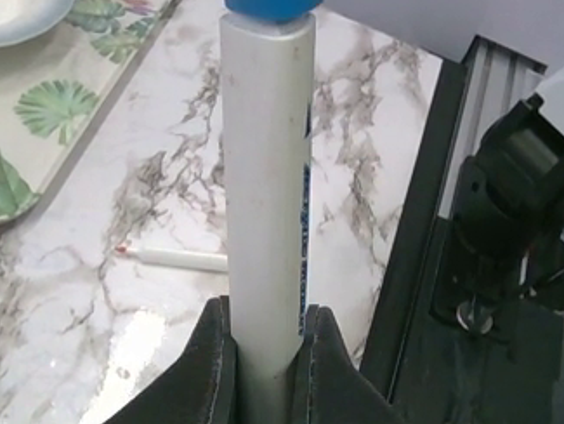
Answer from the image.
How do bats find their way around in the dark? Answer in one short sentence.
Many bats make high-pitched calls and listen for the echoes.
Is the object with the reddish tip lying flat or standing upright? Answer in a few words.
lying flat
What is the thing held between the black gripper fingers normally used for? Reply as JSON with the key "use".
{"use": "writing or drawing"}
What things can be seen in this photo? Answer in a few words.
two white pens, leaf-patterned tray, pale dish, black gripper, black device, marbled surface
What's the depth to pixel (203, 365), in cm?
The camera sees pixel (203, 365) at a depth of 10.5 cm.
How far is pixel (490, 119) from where the picture was taken, in cm?
The depth of pixel (490, 119) is 71.3 cm.
Which is nearest the camera out of the white-barrelled pen seen at (269, 244) and pixel (35, 98)?
Of the white-barrelled pen seen at (269, 244) and pixel (35, 98), the shallower in depth is the white-barrelled pen seen at (269, 244).
